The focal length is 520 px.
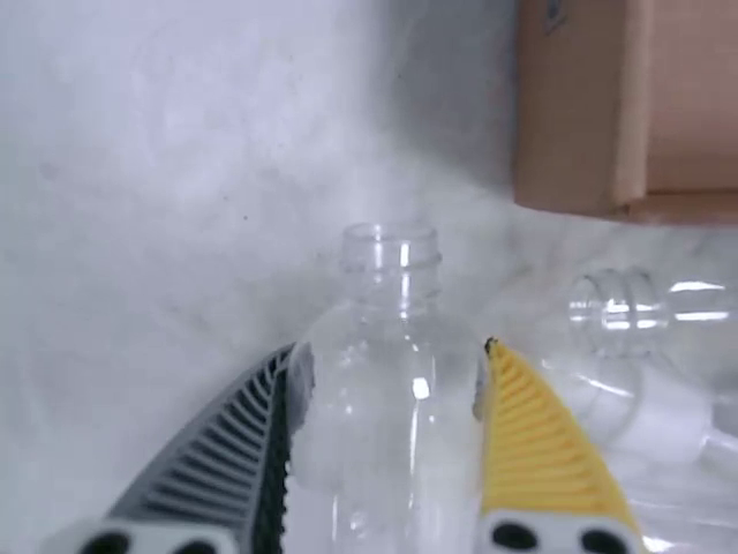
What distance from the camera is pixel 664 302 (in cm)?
13.4

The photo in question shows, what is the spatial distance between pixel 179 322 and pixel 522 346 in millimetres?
88

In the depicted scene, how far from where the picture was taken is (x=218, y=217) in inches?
4.98

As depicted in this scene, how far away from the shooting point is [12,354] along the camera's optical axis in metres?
0.129

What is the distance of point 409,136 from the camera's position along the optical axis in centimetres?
12.6

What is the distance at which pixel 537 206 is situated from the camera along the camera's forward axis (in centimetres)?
11.2

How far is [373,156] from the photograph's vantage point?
0.414ft

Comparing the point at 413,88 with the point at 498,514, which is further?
the point at 413,88

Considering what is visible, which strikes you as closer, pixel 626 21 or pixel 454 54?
pixel 626 21

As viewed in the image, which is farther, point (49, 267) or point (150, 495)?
point (49, 267)

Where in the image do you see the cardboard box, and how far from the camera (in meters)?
(577, 115), 0.092 meters

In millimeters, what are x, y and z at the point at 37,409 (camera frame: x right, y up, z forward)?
(-84, -33, 131)

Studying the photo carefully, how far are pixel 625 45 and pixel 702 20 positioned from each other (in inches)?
2.81

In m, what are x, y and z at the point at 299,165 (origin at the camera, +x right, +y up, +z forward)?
(-0.017, 0.027, 0.126)

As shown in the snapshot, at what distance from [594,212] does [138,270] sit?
103mm

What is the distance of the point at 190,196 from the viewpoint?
125 mm

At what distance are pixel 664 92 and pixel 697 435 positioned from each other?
0.087 meters

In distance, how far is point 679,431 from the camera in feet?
0.439

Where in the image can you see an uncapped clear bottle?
(386,404)
